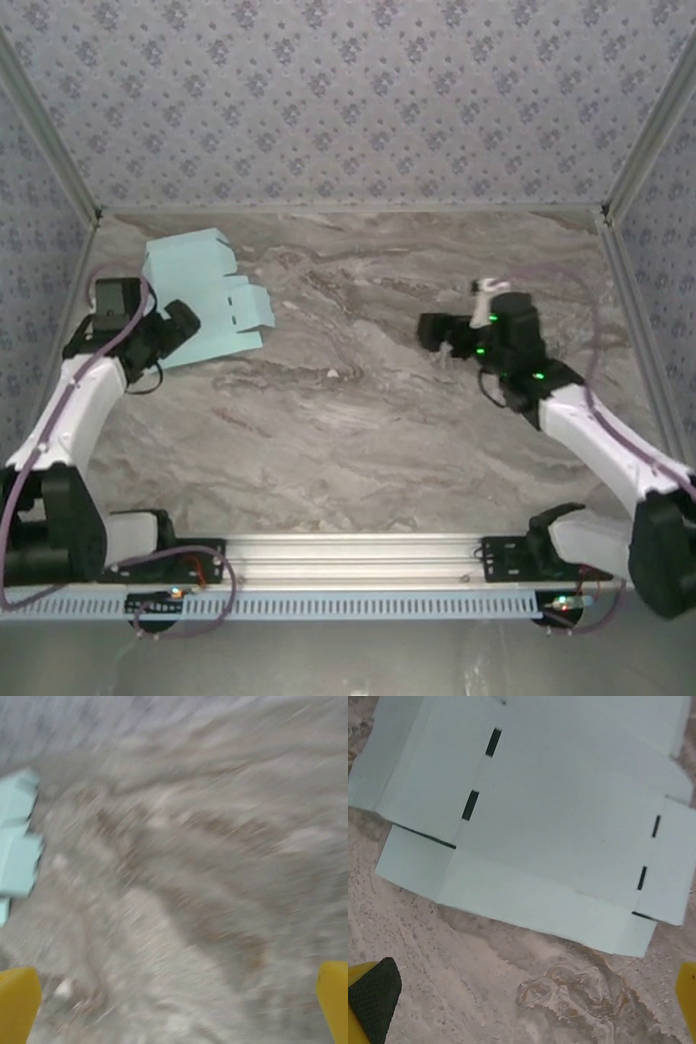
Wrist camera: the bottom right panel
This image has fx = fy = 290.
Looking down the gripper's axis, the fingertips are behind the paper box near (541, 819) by 12.7 cm.
